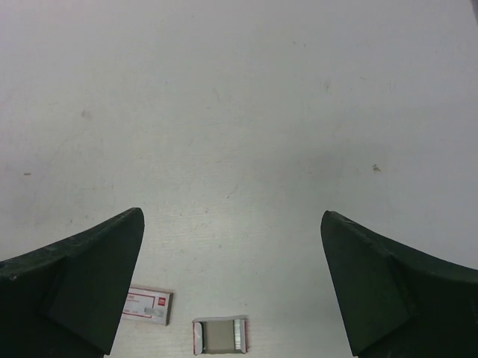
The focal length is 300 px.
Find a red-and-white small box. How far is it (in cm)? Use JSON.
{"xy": [146, 305], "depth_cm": 37.9}
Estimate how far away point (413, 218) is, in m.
0.380
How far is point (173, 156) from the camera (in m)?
0.437
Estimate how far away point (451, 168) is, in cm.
38.9
